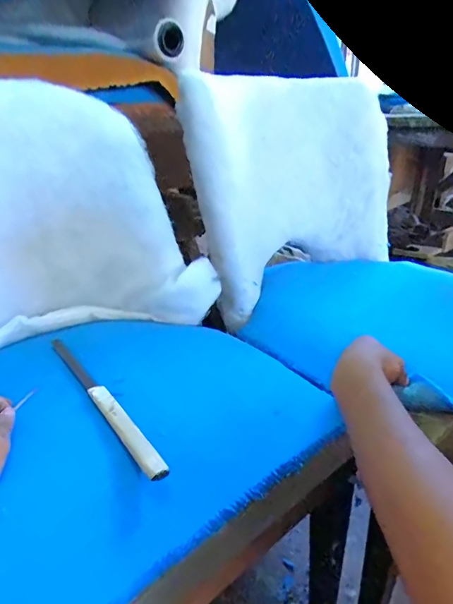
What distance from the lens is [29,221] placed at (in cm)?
75.2

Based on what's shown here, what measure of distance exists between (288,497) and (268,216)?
576 mm

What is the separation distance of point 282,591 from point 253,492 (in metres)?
0.480

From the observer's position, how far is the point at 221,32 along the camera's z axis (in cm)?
118.7

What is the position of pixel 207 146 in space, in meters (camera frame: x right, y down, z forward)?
(-0.033, -0.265, 0.719)

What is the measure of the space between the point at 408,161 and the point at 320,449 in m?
2.591

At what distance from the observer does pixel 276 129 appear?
78.4cm

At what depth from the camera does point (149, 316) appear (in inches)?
28.66

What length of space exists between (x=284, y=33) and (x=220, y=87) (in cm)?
77.4

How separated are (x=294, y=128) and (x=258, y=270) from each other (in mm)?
300

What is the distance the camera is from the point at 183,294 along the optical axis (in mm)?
697

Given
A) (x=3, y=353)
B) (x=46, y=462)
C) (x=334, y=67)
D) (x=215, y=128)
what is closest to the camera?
(x=46, y=462)

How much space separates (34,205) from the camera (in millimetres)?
726

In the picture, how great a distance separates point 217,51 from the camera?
122.4 cm

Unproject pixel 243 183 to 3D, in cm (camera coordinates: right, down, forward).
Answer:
(3.3, -22.4, 79.9)

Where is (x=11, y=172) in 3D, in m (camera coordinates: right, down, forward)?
(-0.330, -0.199, 0.649)

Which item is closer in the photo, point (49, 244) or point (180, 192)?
point (49, 244)

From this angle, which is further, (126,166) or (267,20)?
(267,20)

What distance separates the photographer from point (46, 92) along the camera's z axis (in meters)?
0.637

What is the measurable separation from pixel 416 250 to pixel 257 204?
134.0cm

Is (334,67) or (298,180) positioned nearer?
(298,180)

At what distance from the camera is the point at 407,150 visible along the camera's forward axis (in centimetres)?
259.6

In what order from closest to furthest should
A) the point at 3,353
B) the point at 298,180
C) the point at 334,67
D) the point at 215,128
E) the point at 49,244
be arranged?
1. the point at 3,353
2. the point at 215,128
3. the point at 49,244
4. the point at 298,180
5. the point at 334,67
